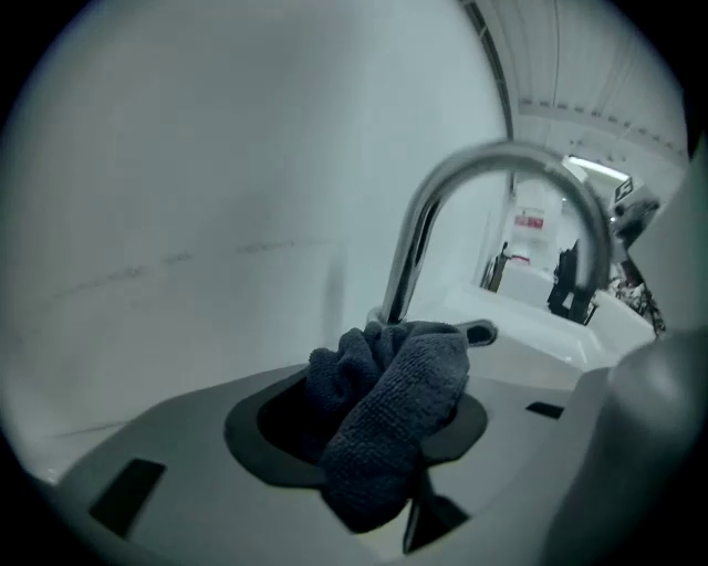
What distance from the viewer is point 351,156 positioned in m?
0.140

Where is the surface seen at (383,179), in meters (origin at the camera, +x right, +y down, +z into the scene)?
(0.034, -0.120, 0.176)

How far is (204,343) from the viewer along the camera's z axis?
0.107m

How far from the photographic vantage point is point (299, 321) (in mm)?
168

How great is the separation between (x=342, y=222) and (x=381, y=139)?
4.24 inches

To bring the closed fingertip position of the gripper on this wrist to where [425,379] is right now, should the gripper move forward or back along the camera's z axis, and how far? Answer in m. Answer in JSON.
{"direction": "back", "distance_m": 0.046}

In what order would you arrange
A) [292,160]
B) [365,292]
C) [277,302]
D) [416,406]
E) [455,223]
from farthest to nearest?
1. [455,223]
2. [365,292]
3. [277,302]
4. [292,160]
5. [416,406]

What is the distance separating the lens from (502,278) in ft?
2.284

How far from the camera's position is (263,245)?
0.401ft

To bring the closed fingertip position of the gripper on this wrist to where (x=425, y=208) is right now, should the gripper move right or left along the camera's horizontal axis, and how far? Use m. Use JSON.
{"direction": "right", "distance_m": 0.043}

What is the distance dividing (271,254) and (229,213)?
0.149 ft

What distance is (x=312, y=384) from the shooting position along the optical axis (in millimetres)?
83

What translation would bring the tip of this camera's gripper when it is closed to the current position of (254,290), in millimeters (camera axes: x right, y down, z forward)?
(-91, -46, 18)

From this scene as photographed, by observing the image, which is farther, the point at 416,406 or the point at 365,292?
the point at 365,292

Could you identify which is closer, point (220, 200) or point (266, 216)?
point (220, 200)

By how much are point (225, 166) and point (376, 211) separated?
15.5cm

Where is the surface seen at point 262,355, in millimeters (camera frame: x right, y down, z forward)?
(-93, 75, 149)

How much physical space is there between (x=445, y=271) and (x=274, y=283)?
1.420 ft

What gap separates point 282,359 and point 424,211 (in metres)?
0.197

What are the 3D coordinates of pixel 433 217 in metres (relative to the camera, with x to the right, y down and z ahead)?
(0.059, -0.048, 0.112)

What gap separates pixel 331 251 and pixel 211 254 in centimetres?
10.6

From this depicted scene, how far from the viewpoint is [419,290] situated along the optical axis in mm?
332

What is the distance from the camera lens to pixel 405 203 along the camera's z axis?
21.5 cm

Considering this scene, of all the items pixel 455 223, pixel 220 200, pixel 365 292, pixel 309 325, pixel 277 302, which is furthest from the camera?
pixel 455 223

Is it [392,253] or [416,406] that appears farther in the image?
[392,253]

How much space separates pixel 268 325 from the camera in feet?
0.477

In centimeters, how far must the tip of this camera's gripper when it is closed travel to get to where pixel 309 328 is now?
9.1
